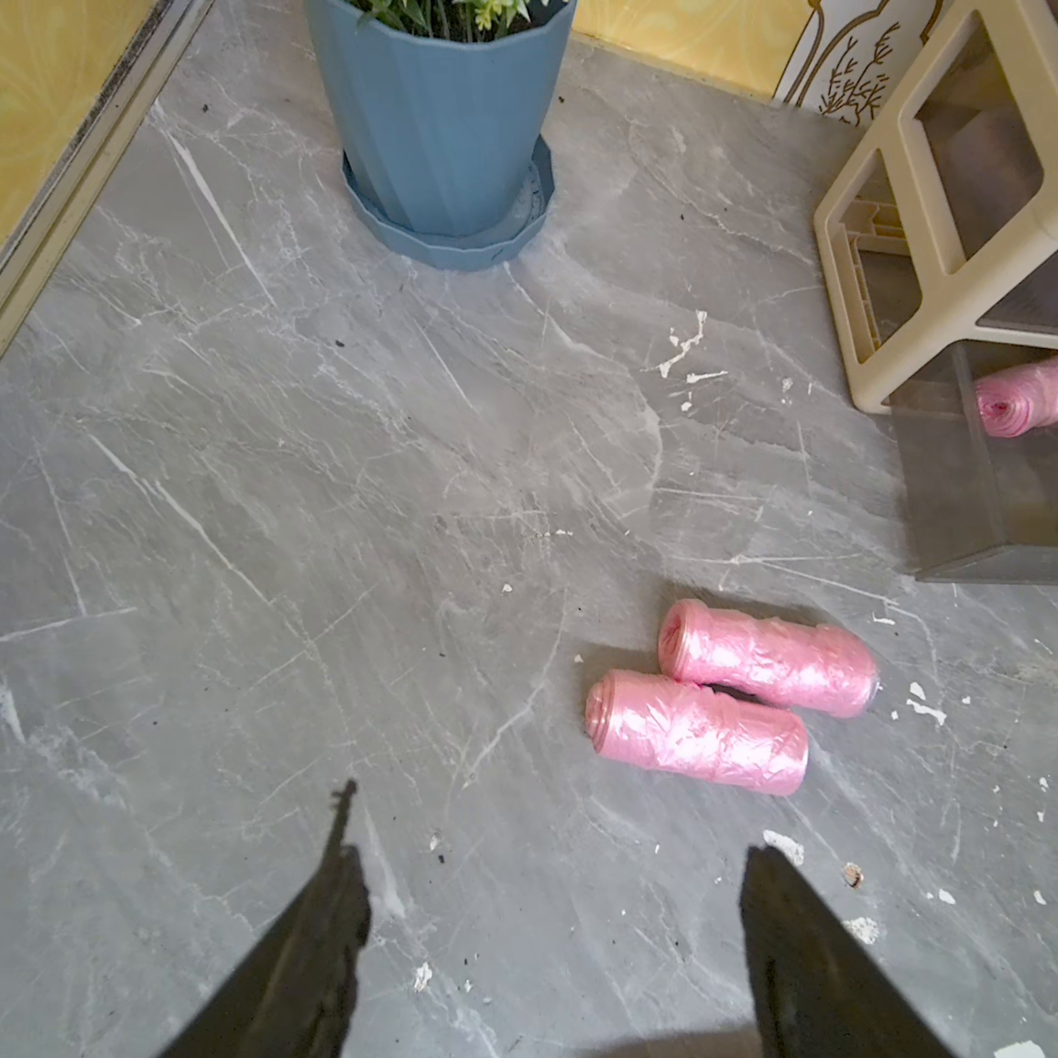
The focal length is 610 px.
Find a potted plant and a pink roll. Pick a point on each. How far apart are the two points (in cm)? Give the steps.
Potted plant: pixel (441, 74), depth ≈ 27.3 cm
Pink roll: pixel (661, 723), depth ≈ 27.6 cm
Difference in the image plane ≈ 28.8 cm
Depth difference = 27.6 − 27.3 = 0.3 cm
Straight-line distance = √(difference in the image plane² + depth difference²) = √(28.8² + 0.3²) = 28.8 cm
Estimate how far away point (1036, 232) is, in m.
0.266
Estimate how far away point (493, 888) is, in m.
0.272
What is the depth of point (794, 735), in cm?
28.4
